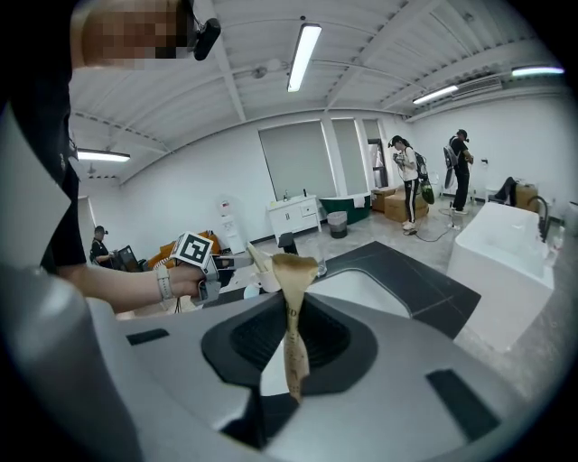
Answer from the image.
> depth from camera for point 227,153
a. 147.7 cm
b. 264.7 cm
b.
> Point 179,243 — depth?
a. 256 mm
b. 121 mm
a.
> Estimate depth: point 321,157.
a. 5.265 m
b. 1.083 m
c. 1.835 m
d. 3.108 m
d.
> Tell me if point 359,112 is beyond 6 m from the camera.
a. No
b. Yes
a.
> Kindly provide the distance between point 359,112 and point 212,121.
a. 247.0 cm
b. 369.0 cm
b.
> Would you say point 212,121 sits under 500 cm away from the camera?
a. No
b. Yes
b.
